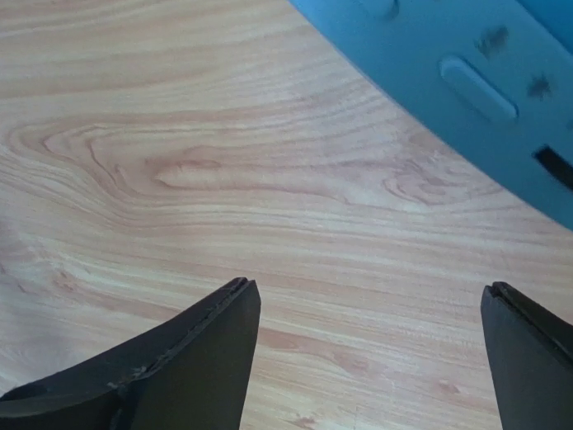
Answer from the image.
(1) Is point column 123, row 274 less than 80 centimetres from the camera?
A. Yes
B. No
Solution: A.
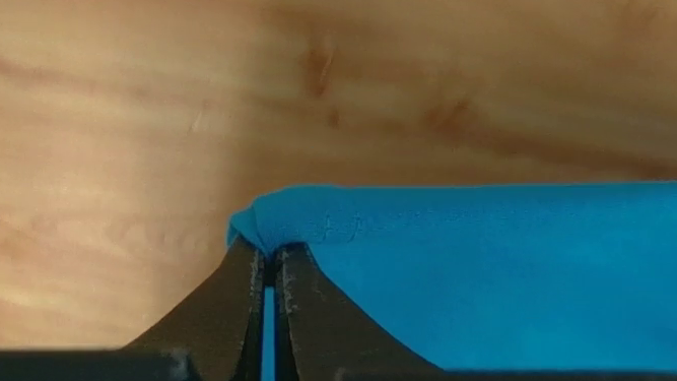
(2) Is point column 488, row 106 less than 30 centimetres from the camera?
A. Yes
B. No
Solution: B.
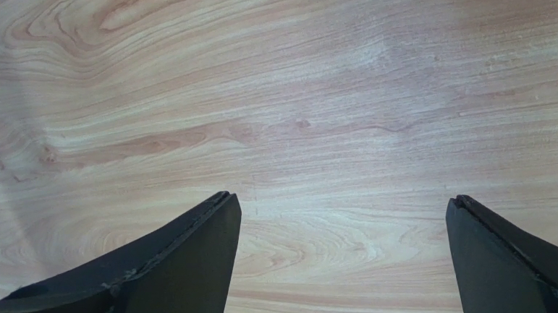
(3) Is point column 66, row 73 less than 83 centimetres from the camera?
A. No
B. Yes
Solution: B.
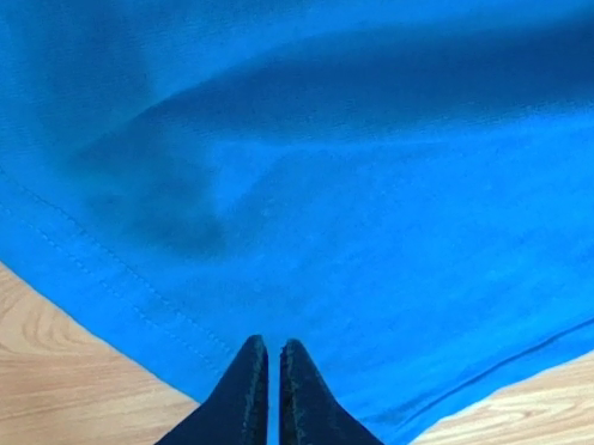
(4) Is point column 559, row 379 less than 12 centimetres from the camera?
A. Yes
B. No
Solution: B.
